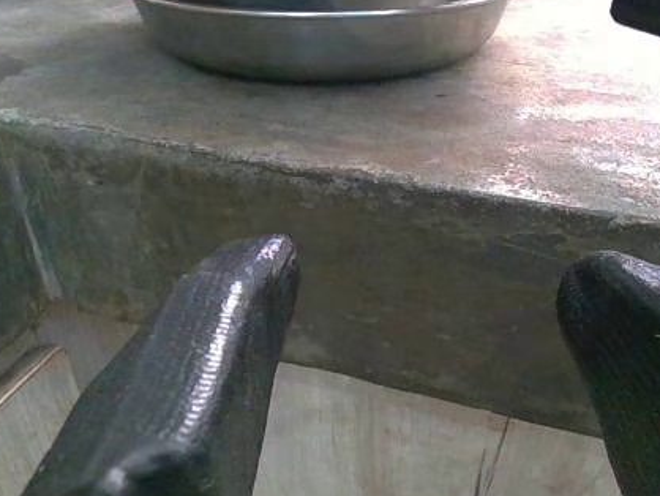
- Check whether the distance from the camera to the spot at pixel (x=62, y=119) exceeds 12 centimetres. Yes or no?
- yes
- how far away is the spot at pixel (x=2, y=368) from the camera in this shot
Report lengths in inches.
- It's roughly 9.4 inches from the lens.
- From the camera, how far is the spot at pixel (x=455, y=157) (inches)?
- 7.0 inches, roughly.
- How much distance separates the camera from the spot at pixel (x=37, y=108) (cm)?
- I'd estimate 21.6 centimetres.
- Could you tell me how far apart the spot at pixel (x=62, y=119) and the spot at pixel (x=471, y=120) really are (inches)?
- 5.1 inches or so.
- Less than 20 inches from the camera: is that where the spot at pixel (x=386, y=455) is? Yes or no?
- yes
